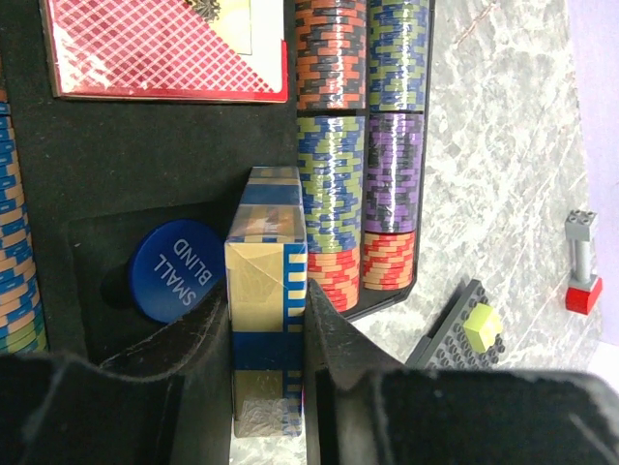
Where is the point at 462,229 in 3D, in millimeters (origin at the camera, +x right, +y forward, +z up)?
(156, 431, 3)

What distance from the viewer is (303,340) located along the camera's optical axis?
0.381 ft

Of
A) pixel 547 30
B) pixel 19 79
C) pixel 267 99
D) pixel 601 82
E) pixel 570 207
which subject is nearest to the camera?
pixel 19 79

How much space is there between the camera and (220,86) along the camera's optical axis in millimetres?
160

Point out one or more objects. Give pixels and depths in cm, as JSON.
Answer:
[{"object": "blue button", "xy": [175, 269], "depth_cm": 18.5}, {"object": "blue-white card pack", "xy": [267, 262], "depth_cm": 11.1}, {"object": "pink card pack", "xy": [167, 48], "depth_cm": 14.4}]

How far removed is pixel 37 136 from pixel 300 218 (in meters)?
0.089

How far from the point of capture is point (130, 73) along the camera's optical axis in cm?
13.7

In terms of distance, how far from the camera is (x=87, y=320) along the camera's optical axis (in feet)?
0.531

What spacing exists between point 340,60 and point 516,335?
0.532 metres

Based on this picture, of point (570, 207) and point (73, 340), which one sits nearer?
point (73, 340)

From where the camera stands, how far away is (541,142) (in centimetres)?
51.9

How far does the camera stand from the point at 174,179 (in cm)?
16.4

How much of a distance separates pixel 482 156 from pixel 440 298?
0.491 ft

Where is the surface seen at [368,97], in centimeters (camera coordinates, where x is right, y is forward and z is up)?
(3.2, 22.8, 7.3)

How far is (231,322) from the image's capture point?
112 mm

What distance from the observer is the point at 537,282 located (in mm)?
601

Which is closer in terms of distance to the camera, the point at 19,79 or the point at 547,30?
the point at 19,79

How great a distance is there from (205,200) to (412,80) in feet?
0.426
